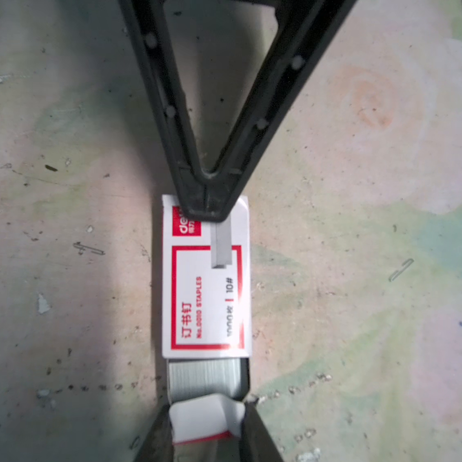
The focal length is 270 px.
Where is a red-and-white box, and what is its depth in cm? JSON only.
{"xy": [206, 299], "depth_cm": 9.1}
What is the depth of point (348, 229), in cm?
10.9
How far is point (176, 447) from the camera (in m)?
0.097
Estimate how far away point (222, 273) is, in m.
0.092
